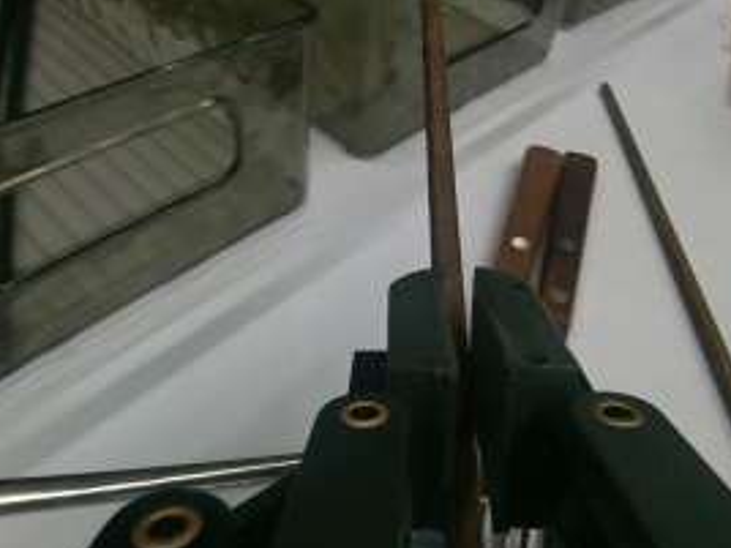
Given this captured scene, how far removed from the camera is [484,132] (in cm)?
28.0

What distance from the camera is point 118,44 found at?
0.971 ft

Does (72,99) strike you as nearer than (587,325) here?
Yes

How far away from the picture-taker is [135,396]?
17.9cm

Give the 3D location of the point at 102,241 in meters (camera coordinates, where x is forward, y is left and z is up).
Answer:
(0.177, 0.076, 0.009)

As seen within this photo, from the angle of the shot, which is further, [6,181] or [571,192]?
[571,192]

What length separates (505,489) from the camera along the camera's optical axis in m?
0.077

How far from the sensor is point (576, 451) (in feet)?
0.217

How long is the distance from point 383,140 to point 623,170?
4.53 inches

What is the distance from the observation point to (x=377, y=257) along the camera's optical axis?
0.223 metres

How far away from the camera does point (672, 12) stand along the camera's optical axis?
386 mm

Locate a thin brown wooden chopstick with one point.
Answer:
(443, 159)

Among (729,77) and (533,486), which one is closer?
(533,486)

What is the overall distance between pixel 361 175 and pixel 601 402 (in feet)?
0.631

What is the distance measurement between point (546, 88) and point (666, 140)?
67 mm

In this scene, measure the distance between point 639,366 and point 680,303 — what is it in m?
0.039

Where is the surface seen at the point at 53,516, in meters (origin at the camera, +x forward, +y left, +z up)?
(0.156, 0.080, -0.062)

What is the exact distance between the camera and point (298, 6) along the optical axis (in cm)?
18.7
